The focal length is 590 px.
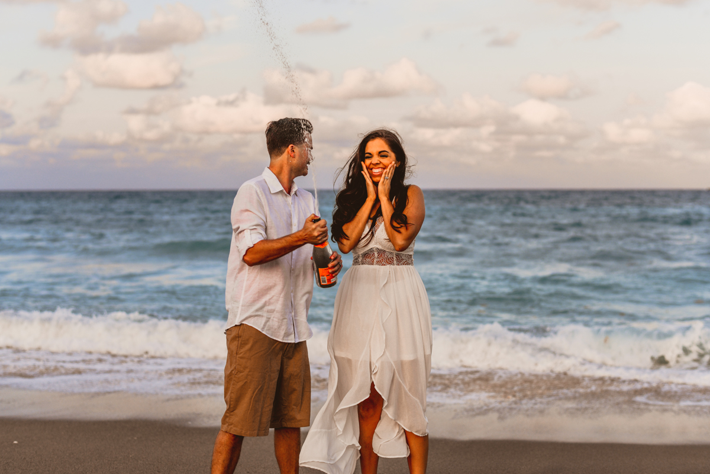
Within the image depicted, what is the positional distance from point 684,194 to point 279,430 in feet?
282

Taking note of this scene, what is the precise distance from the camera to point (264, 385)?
290cm

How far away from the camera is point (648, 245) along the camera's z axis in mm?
19172

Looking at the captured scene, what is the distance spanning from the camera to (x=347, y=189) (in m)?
3.30

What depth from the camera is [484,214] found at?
3181 centimetres

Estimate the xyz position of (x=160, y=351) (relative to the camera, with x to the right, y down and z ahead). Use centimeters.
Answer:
(-242, 142, 727)

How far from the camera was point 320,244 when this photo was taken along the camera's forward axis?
2777 mm

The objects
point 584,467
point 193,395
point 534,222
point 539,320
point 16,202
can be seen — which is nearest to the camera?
point 584,467

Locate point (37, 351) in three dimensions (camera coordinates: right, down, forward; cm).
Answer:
(-395, 143, 729)

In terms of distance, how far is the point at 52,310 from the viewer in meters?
10.1

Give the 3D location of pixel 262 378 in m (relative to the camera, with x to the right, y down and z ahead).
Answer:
(-0.46, 0.70, 2.88)

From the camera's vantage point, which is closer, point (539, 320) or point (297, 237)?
point (297, 237)

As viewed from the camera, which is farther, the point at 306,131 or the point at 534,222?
the point at 534,222

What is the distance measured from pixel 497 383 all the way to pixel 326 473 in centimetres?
324

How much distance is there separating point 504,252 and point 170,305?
10646 millimetres

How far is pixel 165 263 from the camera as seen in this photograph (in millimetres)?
16047

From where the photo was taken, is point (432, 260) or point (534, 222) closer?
point (432, 260)

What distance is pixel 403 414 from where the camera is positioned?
3.11 metres

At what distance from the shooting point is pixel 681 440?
4.31 metres

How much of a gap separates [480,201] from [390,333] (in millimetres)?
45652

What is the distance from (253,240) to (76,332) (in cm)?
653

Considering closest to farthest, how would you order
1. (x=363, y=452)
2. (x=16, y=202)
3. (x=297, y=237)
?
1. (x=297, y=237)
2. (x=363, y=452)
3. (x=16, y=202)

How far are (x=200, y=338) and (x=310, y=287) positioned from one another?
5.34 meters
